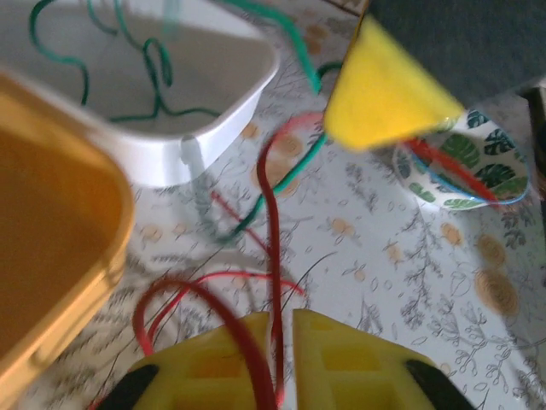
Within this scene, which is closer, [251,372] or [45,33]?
[251,372]

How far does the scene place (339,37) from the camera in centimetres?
43.3

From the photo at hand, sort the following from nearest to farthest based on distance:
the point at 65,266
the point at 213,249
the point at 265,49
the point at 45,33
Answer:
the point at 65,266 < the point at 213,249 < the point at 265,49 < the point at 45,33

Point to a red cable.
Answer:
[271,222]

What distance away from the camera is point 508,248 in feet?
0.970

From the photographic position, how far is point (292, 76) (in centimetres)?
35.9

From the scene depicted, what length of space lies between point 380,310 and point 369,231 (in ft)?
0.208

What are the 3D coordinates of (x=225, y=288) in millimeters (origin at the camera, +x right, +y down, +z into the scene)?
(-32, 53, 213)

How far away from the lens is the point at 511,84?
3.01 inches

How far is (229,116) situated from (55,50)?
0.201 metres

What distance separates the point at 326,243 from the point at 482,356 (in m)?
0.134

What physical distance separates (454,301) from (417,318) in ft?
0.127

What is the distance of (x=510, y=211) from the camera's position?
0.324 m

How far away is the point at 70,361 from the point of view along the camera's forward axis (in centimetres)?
17.2

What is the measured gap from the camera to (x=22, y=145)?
198 millimetres

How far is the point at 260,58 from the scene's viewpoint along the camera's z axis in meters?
0.271

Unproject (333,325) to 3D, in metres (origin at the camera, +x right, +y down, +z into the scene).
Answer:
(0.014, 0.029, 0.081)

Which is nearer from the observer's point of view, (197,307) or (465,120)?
(197,307)
